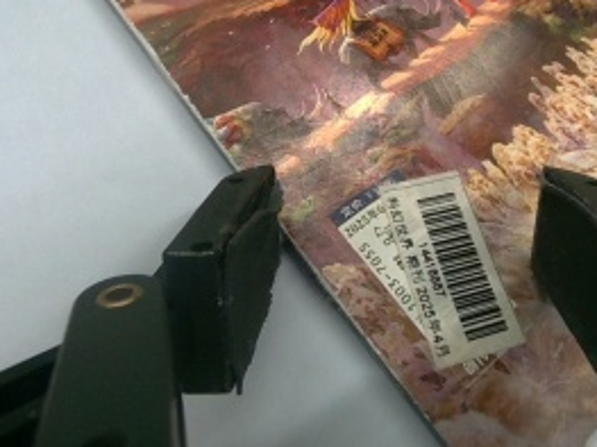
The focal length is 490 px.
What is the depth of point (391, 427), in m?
0.095
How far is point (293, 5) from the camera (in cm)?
13.9
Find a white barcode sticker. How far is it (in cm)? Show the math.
Location: (436, 268)
Opposite edges: (415, 181), (482, 355)
Span in pixels = sqrt((482 - 415)^2 + (355 - 181)^2) = 186 px
Physical span: about 4.1 cm
Distance = focal length * physical span / span in pixels = 490 * 4.1 / 186 = 10.8 cm
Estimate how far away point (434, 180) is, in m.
0.120
